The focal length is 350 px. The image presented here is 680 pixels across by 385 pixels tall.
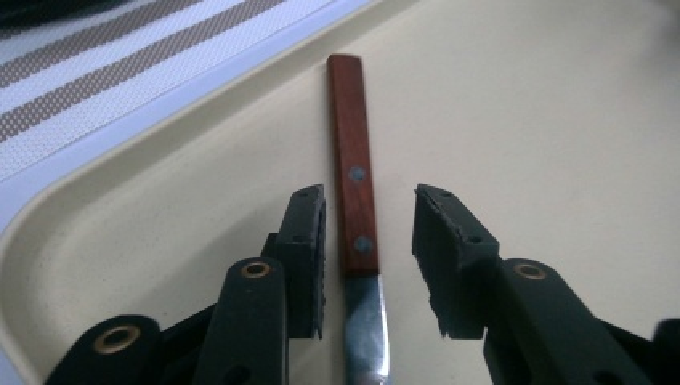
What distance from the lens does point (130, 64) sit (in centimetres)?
15.0

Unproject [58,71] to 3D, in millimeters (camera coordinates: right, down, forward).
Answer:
(-116, -50, 143)

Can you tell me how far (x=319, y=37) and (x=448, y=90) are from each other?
69 millimetres

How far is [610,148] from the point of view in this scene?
0.181 m

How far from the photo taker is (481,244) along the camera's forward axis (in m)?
0.072

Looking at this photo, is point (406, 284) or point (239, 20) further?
point (239, 20)

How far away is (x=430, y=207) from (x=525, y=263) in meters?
0.026

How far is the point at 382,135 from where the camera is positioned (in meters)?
0.157

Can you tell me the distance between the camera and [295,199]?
0.093 m

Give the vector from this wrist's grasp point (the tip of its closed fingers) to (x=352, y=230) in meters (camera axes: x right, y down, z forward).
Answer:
(-0.005, 0.006, 0.014)

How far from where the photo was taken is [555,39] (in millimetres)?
210

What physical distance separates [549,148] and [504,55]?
61 millimetres

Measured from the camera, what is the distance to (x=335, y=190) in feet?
0.468

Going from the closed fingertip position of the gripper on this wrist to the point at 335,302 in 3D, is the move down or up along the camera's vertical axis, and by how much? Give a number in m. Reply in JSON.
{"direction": "down", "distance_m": 0.032}

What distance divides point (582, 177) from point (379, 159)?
0.104 metres

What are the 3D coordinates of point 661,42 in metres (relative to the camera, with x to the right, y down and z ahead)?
(0.212, -0.099, 0.228)

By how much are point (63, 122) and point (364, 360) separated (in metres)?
0.143

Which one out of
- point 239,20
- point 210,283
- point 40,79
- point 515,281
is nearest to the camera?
point 515,281

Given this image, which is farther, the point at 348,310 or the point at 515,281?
the point at 348,310

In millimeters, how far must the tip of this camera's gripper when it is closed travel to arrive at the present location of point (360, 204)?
19

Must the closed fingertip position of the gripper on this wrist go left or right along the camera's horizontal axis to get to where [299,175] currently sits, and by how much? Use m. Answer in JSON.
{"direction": "left", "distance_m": 0.026}

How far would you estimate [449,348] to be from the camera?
4.92 inches

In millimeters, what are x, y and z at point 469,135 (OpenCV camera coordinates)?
(62, -28, 167)

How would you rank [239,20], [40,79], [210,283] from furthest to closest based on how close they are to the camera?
[239,20] → [40,79] → [210,283]

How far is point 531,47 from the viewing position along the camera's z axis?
20.3 cm

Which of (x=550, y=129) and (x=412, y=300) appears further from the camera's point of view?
(x=550, y=129)

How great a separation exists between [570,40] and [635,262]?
0.450 feet
